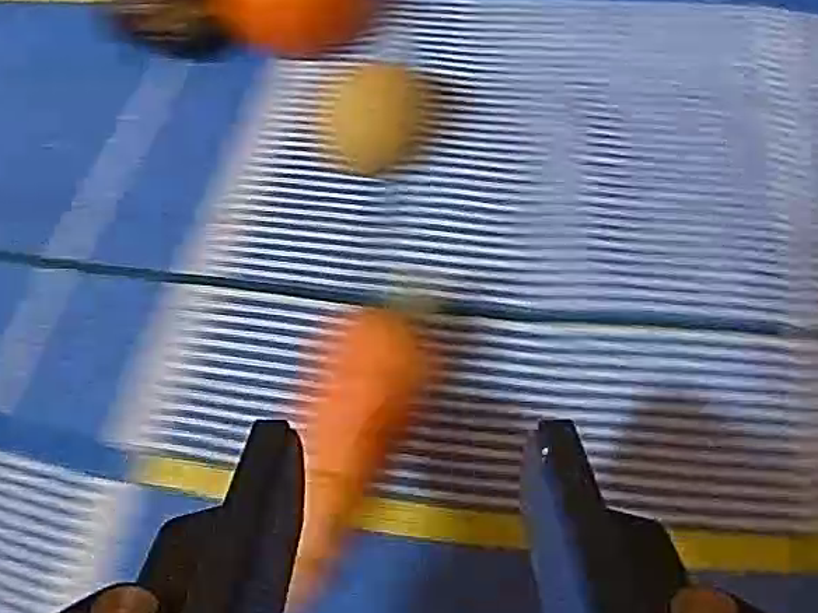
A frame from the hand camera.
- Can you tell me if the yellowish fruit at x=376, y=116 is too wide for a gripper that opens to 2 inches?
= no
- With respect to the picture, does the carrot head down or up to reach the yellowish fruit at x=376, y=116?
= up
